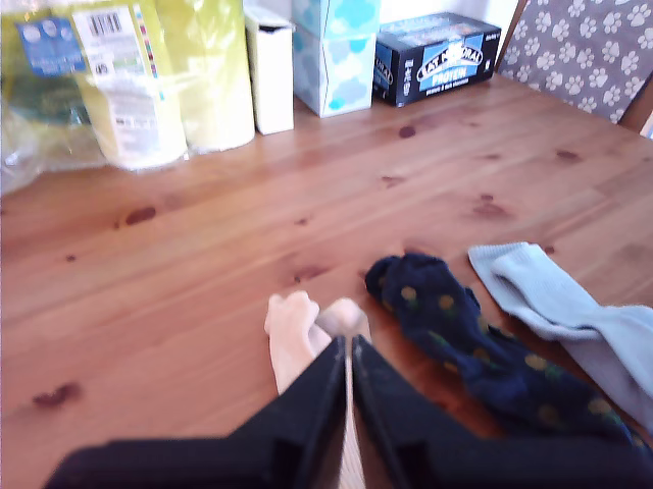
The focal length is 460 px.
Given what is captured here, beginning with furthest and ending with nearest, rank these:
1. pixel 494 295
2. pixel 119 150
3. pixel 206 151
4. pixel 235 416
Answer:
1. pixel 206 151
2. pixel 119 150
3. pixel 494 295
4. pixel 235 416

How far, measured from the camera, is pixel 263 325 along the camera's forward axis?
0.42 metres

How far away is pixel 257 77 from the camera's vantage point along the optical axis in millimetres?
652

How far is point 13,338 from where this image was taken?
41.1 centimetres

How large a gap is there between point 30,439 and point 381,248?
13.94 inches

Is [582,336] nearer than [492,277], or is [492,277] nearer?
[582,336]

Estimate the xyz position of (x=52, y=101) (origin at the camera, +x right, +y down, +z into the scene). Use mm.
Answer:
(-341, -181, 563)

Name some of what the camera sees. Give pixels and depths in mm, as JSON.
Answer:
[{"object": "beige sock", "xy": [297, 326], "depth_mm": 366}, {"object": "light blue sock", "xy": [561, 307], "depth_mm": 430}, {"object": "spotted sock", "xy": [459, 337], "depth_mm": 373}]

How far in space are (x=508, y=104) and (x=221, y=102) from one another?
0.48 meters

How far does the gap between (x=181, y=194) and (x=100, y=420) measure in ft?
1.00

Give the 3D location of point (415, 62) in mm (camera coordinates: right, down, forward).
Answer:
(133, -303, 748)

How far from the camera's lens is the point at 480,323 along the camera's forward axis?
384 millimetres

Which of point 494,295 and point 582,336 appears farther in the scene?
point 494,295

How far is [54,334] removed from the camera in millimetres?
416

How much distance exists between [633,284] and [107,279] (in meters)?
0.53

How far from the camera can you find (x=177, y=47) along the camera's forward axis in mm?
578

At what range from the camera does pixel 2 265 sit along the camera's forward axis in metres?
0.48

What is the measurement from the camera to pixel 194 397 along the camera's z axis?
0.37m
